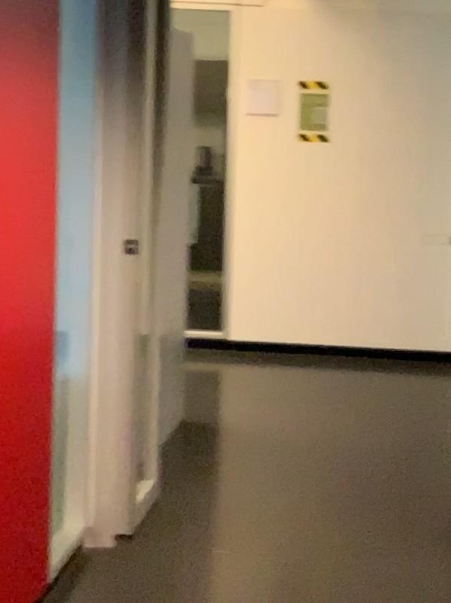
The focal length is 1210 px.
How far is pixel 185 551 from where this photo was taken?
4.36 meters

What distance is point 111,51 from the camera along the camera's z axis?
13.3 feet

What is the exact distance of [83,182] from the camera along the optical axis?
3856mm

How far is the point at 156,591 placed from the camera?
4.01m

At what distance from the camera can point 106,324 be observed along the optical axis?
4.18 metres
